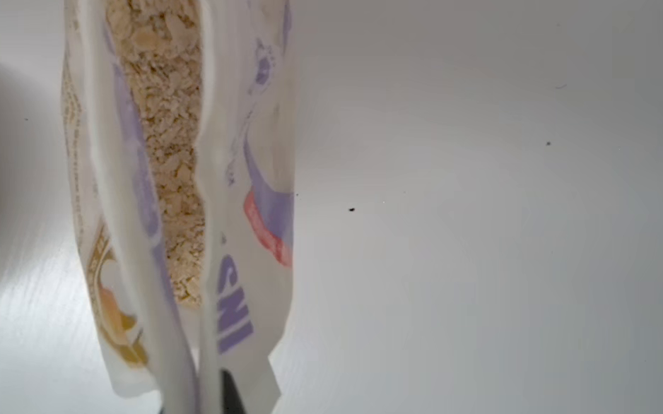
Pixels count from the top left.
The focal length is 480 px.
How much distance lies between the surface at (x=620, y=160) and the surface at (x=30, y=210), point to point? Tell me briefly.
Roughly 13.2 inches in a straight line.

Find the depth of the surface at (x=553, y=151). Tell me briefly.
Estimated at 12.2 inches.

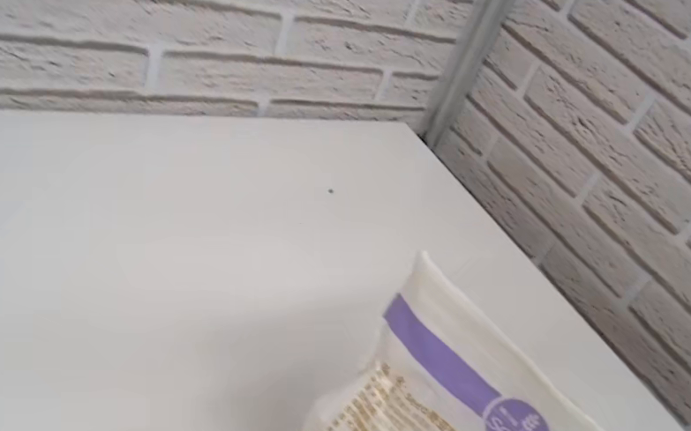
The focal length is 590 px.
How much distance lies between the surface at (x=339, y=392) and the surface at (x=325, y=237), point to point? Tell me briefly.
Roughly 11.5 inches in a straight line.

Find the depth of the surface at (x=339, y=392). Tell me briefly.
Estimated at 11.0 inches.

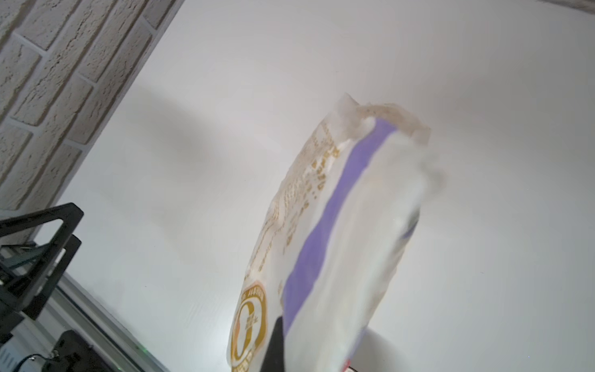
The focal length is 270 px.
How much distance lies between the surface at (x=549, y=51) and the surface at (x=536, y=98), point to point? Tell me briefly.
Roughly 2.8 inches in a straight line.

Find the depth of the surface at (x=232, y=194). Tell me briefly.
Estimated at 16.7 inches.

